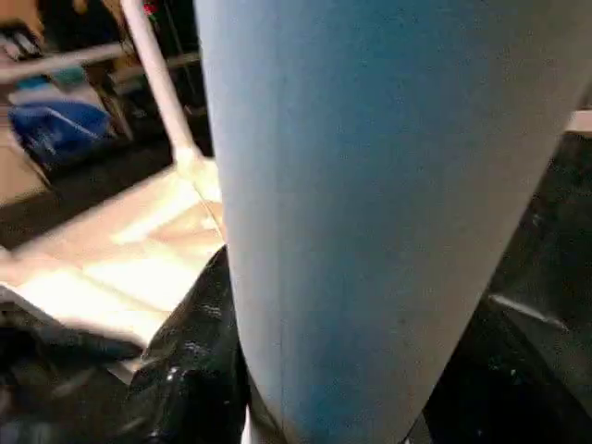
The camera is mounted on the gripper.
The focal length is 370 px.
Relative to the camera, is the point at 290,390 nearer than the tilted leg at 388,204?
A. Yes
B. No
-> B. No
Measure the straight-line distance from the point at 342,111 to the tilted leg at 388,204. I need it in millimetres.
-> 13 millimetres
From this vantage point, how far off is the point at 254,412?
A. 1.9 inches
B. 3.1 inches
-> B. 3.1 inches
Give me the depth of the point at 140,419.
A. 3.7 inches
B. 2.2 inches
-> B. 2.2 inches
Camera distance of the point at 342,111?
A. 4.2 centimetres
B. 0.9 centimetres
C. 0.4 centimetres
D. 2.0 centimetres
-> A. 4.2 centimetres
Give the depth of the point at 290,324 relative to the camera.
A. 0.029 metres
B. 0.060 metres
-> B. 0.060 metres
